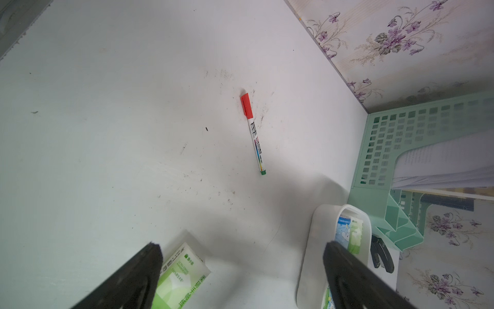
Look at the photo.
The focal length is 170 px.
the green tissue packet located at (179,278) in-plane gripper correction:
8 cm left, 15 cm down.
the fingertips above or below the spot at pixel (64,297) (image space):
Above.
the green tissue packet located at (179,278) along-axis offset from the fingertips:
7 cm.
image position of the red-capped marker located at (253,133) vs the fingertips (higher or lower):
Higher.
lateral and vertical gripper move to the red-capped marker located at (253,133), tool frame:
2 cm right, 3 cm down.
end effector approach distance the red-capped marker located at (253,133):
23 cm.
